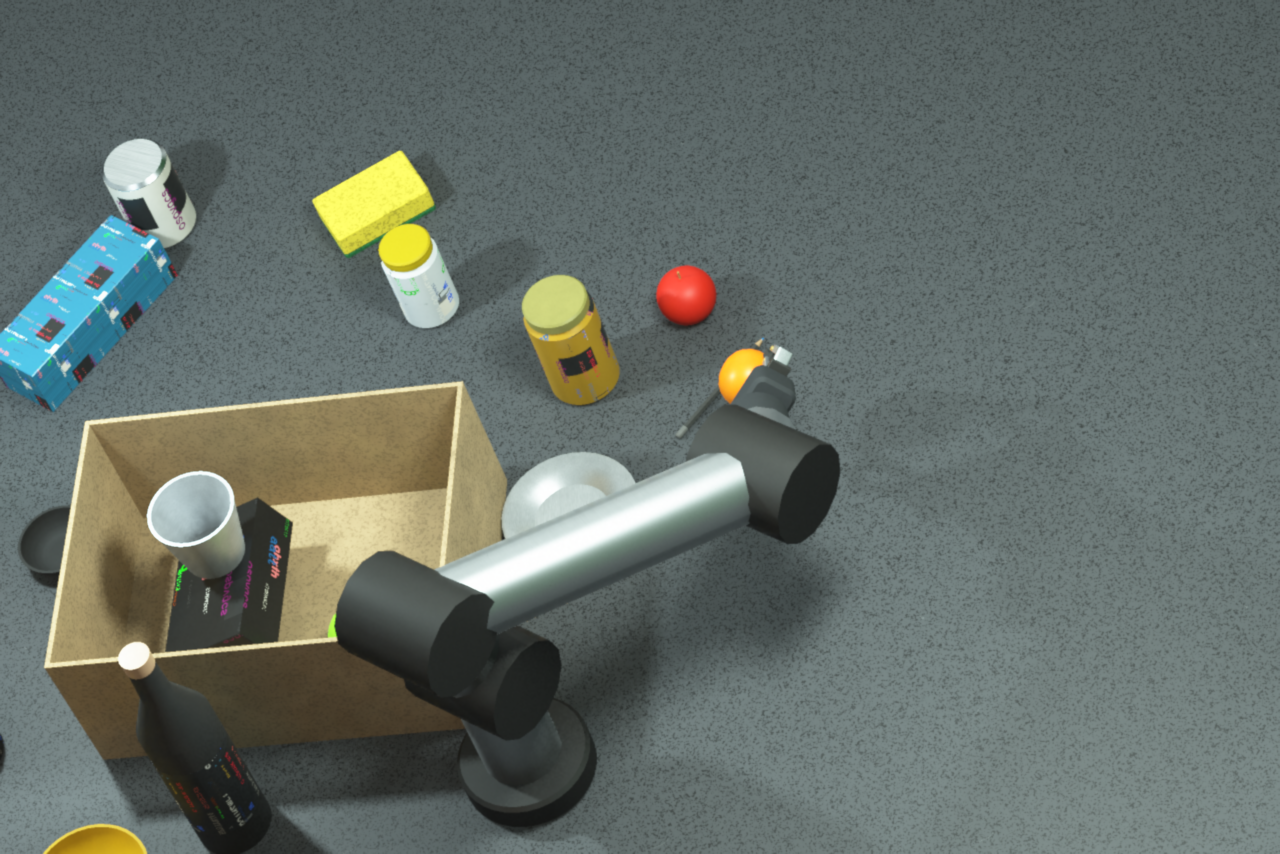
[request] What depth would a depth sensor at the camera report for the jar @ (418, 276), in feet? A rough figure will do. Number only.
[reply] 14
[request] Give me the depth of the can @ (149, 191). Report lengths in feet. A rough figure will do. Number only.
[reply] 15
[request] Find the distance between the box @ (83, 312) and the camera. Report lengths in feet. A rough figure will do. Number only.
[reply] 15
